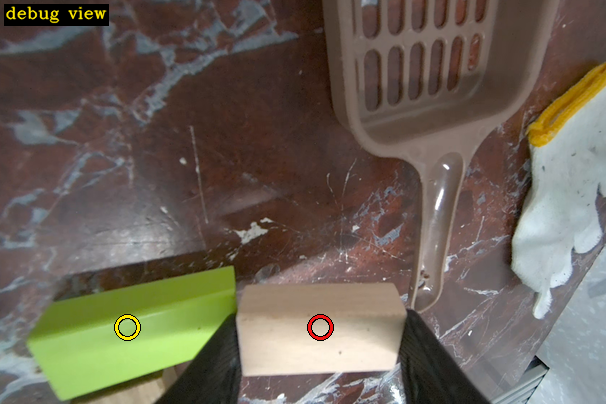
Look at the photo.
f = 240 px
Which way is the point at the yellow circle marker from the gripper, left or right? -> Left.
